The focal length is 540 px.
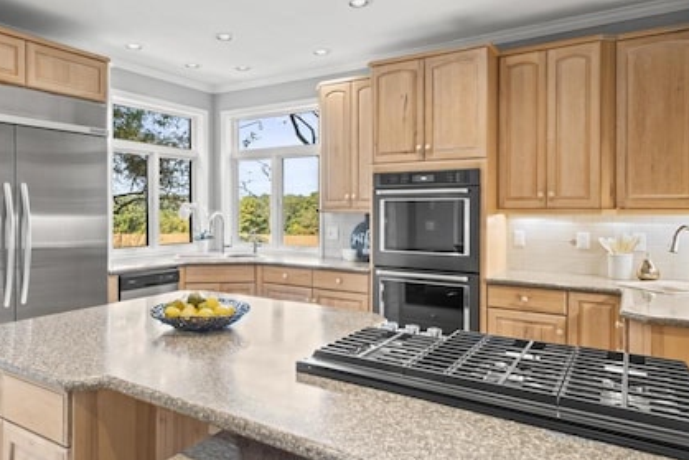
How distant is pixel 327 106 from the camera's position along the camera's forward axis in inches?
176

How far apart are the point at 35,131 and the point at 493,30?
3.16 m

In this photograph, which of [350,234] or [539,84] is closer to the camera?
[539,84]

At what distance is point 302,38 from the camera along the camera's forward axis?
12.9ft

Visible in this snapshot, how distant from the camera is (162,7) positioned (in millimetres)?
3205

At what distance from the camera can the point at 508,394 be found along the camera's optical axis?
125 cm

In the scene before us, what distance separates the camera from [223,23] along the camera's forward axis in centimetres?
354

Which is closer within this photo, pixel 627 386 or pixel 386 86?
pixel 627 386

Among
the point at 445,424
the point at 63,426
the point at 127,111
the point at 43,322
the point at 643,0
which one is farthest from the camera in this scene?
the point at 127,111

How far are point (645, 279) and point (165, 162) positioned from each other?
12.7 feet

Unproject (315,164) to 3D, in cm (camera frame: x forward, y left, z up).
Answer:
(501, 28, 62)

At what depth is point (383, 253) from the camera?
393 cm

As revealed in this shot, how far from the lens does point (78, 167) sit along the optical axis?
3364 mm

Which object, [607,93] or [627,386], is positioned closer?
[627,386]

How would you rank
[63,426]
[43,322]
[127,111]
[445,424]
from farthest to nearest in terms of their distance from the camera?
[127,111]
[43,322]
[63,426]
[445,424]

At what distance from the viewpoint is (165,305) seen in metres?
2.00

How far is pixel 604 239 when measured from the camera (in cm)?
380

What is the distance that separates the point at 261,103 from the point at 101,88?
1.80m

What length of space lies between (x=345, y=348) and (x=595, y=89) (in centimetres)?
273

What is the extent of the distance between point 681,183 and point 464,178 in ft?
3.93

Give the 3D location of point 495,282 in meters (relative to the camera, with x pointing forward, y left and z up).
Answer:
(3.57, -0.94, -0.33)

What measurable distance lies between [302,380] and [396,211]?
256 cm

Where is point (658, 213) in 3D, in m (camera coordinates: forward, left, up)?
(3.49, -1.87, 0.11)
